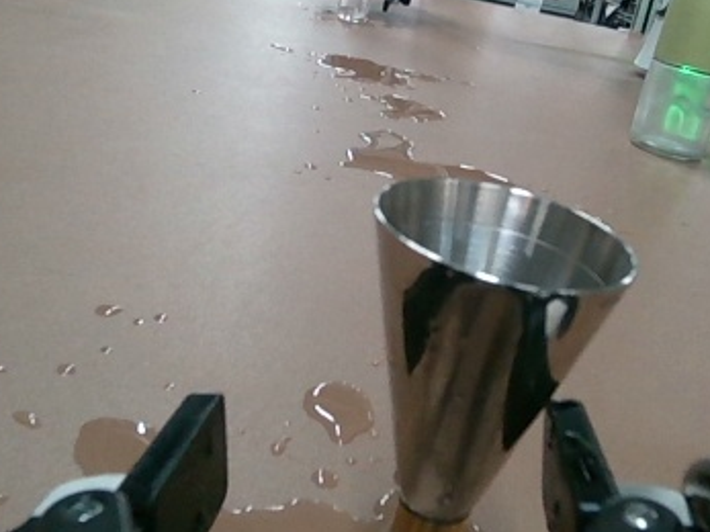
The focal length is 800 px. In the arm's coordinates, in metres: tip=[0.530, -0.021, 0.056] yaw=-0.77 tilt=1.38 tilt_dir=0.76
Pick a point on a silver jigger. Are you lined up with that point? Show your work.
Silver jigger: at (475, 369)
Spot straight below the gripper: (384, 458)
Error right in the image ≈ 0.010 m
Error up in the image ≈ -0.024 m, ignoring height (the point only appears above the landing spot because of the viewpoint)
Image right, in the arm's axes = (cos(yaw), sin(yaw)) = (cos(-0.77), sin(-0.77)) = (0.718, -0.696)
Image up, in the arm's axes = (-sin(yaw), cos(yaw)) = (0.696, 0.718)
Move = error right × image right + error up × image up = 0.010 × (0.718, -0.696) + (-0.024) × (0.696, 0.718) = (-0.010, -0.024) m
Target = tip + move = (0.530, -0.021) + (-0.010, -0.024) = (0.520, -0.045) m
Distance to move = √((-0.010)² + (-0.024)²) = 0.026 m
Lined up (within 0.02 m)? 0.026 ≥ 0.02, so no
